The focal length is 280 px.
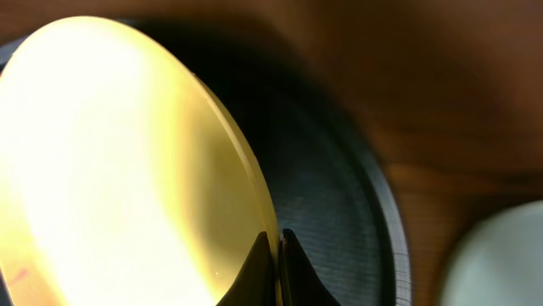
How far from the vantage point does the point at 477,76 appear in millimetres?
227

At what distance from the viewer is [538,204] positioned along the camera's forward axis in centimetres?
21.7

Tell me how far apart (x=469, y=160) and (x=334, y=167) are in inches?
4.57

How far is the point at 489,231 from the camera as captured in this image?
0.709 ft

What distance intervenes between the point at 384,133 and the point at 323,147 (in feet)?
0.170

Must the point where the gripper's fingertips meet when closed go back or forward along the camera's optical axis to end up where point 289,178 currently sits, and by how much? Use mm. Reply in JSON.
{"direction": "forward", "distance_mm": 112}

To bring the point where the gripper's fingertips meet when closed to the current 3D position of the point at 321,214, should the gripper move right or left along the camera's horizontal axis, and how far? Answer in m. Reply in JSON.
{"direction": "right", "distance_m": 0.040}

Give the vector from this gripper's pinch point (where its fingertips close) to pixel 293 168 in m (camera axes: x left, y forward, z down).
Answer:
(-0.018, 0.112, -0.022)

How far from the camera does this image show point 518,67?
0.231m

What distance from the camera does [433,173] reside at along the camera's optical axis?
22.1 cm

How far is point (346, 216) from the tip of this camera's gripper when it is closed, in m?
0.130

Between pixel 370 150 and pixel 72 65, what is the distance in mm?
194

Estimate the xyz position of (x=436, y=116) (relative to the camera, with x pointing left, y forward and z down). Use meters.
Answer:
(-0.136, 0.223, -0.029)

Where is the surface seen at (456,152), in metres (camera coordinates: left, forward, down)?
(-0.154, 0.223, 0.001)

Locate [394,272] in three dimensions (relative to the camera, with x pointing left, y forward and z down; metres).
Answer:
(-0.097, 0.211, 0.093)

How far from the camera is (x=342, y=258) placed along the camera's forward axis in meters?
0.209

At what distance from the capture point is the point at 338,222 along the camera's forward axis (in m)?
0.209

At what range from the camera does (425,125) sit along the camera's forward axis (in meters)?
0.221

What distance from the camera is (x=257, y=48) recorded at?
0.688 ft

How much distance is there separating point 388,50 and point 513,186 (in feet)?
0.508

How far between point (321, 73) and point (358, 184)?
0.297ft

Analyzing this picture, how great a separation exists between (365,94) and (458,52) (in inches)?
3.56
